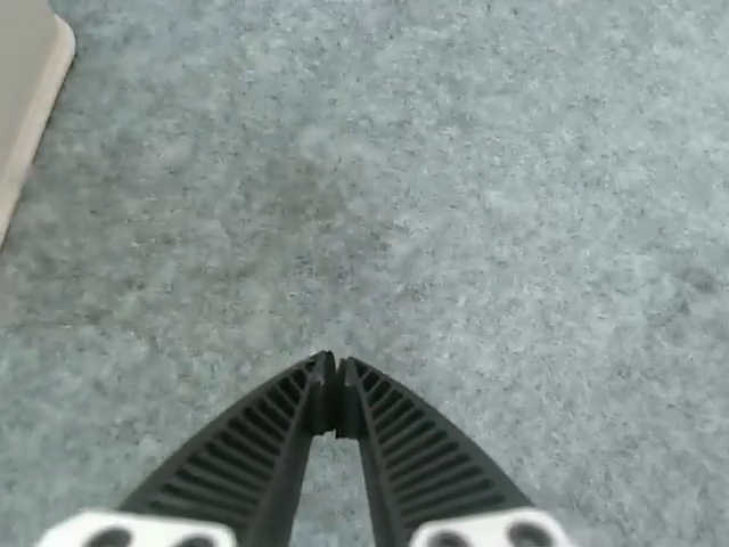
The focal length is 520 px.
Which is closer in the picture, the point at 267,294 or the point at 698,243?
the point at 267,294

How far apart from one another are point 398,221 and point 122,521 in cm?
14.7

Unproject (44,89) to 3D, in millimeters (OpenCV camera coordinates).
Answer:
(-114, -66, 188)

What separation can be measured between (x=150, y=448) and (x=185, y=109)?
4.88 inches

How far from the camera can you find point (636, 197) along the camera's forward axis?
228 mm

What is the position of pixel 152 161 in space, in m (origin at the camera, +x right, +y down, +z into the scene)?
(-0.076, -0.040, 0.191)

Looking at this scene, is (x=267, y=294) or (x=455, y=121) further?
(x=455, y=121)

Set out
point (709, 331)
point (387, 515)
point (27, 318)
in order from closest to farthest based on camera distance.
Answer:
1. point (387, 515)
2. point (27, 318)
3. point (709, 331)

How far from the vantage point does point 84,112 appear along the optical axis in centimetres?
19.3

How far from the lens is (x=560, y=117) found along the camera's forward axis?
0.237m

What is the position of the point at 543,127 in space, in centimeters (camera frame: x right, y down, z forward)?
(8.3, -6.4, 23.3)

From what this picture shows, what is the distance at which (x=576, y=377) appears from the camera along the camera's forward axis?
19.2 centimetres

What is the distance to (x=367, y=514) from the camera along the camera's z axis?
16.3 cm

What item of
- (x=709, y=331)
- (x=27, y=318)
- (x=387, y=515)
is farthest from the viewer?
(x=709, y=331)

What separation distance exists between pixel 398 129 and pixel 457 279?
0.069m

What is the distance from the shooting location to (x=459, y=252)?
200 millimetres

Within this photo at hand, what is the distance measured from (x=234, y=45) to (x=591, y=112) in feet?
0.536

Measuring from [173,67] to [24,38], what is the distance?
0.167 ft

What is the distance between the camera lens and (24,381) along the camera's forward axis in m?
0.158

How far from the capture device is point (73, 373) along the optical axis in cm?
16.1

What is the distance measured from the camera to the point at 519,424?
0.182 meters

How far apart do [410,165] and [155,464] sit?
0.141 meters

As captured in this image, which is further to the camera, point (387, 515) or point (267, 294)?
point (267, 294)
